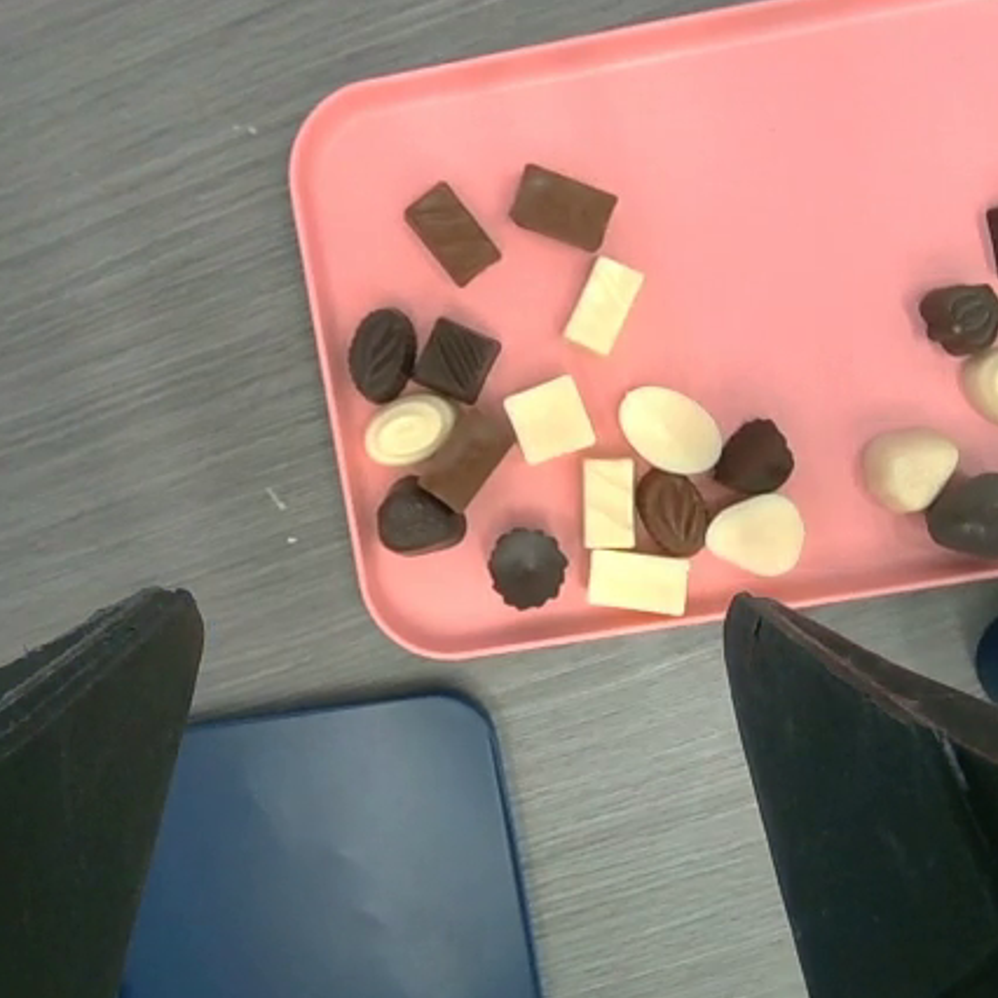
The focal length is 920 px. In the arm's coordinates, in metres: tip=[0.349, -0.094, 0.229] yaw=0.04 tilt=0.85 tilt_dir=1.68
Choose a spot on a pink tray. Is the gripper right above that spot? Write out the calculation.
Pink tray: at (783, 190)
Going straight down, the gripper lands at: (507, 535)
Offset right in the picture ≈ 0.103 m
Offset up in the picture ≈ 0.128 m
Picture right, in the arm's axes = (cos(yaw), sin(yaw)) = (cos(0.04), sin(0.04)) = (0.999, 0.040)
Picture up, in the arm's axes = (-sin(yaw), cos(yaw)) = (-0.040, 0.999)
Move = offset right * picture right + offset up * picture up = 0.103 * (0.999, 0.040) + 0.128 * (-0.040, 0.999) = (0.098, 0.132) m
New position = tip + move = (0.349, -0.094) + (0.098, 0.132) = (0.447, 0.038) m
Distance to move = sqrt(0.098^2 + 0.132^2) = 0.164 m
Lined up (within 0.02 m)? 0.164 >= 0.02, so no
